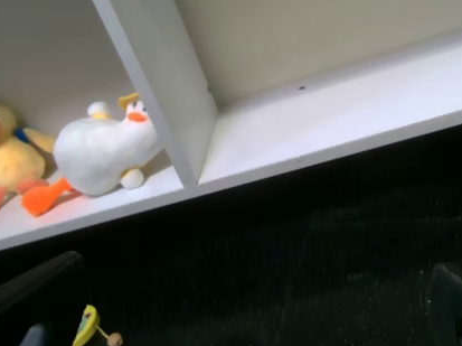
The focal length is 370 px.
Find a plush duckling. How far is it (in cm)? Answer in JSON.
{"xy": [7, 158], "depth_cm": 41.1}
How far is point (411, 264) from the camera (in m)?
0.267
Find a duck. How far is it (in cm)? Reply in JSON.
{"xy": [105, 147], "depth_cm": 32.2}
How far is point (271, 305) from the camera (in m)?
0.278
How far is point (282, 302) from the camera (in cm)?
27.6
